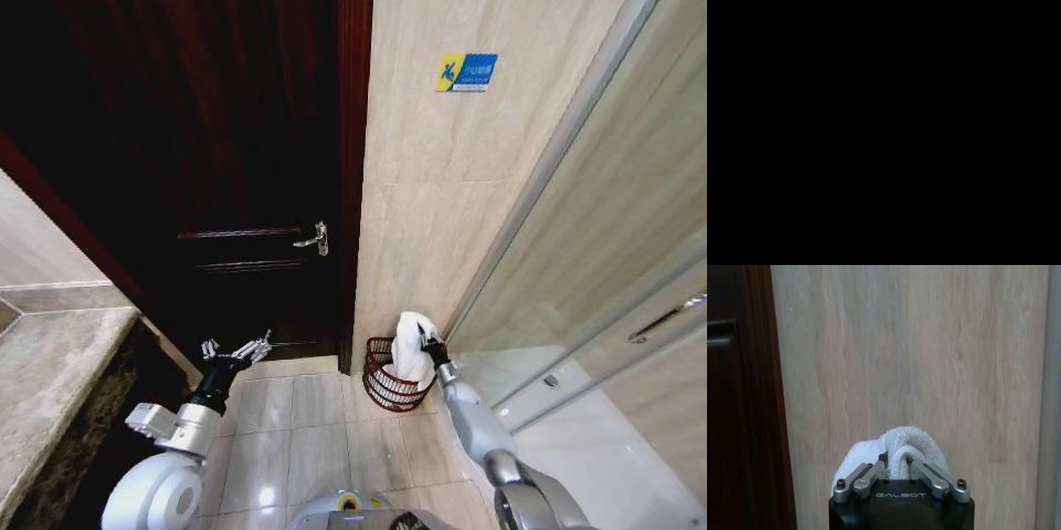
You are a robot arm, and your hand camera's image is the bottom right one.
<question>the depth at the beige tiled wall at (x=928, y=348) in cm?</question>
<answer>30.4 cm</answer>
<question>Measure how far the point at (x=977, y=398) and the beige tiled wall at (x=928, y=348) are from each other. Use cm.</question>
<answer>10.9 cm</answer>
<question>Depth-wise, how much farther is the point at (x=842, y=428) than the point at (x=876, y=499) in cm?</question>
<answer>19.9 cm</answer>
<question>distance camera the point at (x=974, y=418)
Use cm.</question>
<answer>31.6 cm</answer>
